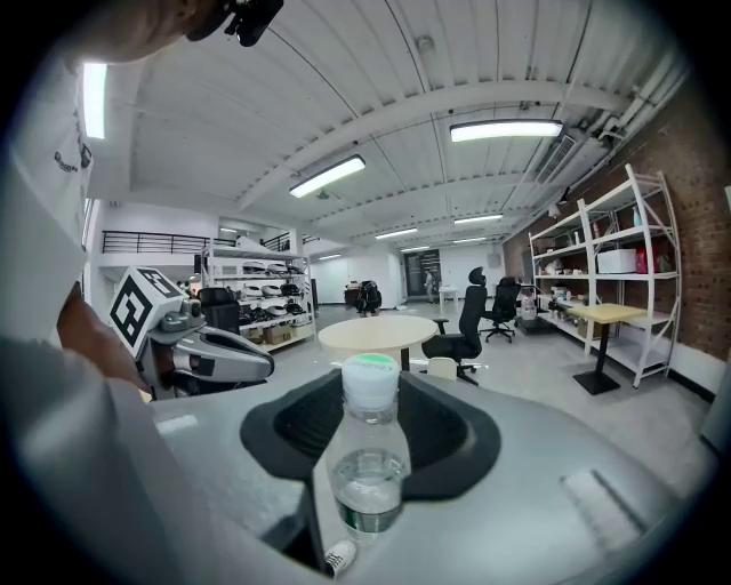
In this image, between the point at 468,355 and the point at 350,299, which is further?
the point at 350,299

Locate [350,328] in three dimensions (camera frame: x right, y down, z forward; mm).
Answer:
(-183, 319, 1446)

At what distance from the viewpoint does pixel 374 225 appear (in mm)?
4688

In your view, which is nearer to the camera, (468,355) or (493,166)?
(468,355)

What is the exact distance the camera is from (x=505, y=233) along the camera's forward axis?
14.469ft

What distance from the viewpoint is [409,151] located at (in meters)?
1.904

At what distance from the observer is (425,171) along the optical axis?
2376 millimetres

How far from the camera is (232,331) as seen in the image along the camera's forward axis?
4.374 ft

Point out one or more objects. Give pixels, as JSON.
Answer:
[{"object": "clear plastic bottle", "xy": [369, 463]}]

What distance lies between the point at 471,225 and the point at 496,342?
362.2cm

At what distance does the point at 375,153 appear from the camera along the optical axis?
6.321 feet

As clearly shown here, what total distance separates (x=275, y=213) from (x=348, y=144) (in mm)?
2243

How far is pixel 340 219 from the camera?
374.8 centimetres

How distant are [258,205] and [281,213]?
0.566 metres

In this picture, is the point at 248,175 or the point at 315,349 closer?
the point at 248,175

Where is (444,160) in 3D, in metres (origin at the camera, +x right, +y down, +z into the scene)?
(1.071, -1.912, 2.071)

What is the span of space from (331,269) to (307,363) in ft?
12.301

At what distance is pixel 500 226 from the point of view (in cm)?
441.5
